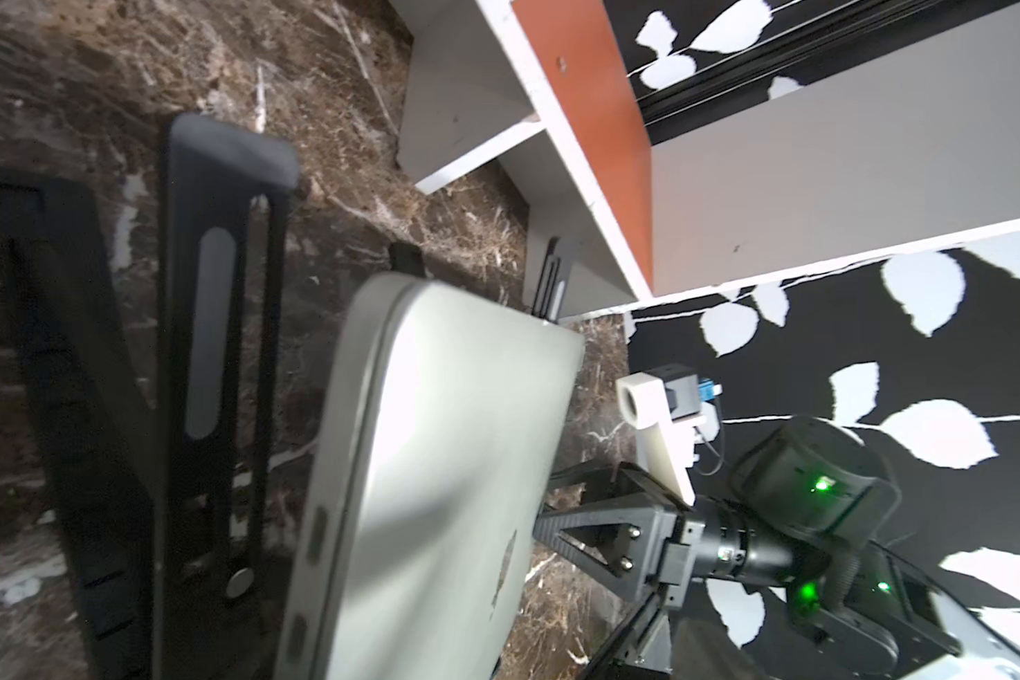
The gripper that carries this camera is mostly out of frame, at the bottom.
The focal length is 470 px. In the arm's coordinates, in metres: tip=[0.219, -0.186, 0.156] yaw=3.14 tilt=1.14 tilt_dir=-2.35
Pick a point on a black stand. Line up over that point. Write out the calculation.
Black stand: at (210, 227)
Going straight down, the gripper lands at: (262, 615)
Error right in the picture ~ -0.044 m
Error up in the picture ~ 0.082 m
Picture right, in the arm's axes = (cos(yaw), sin(yaw)) = (cos(3.14), sin(3.14)) = (-1.000, 0.002)
Picture up, in the arm's axes = (-sin(yaw), cos(yaw)) = (-0.002, -1.000)
Move = error right * picture right + error up * picture up = -0.044 * (-1.000, 0.002) + 0.082 * (-0.002, -1.000) = (0.044, -0.082) m
New position = tip + move = (0.219, -0.186) + (0.044, -0.082) = (0.263, -0.268) m
Length of the move = sqrt(0.044**2 + (-0.082)**2) = 0.093 m
Already lined up (within 0.02 m)? 0.093 >= 0.02, so no
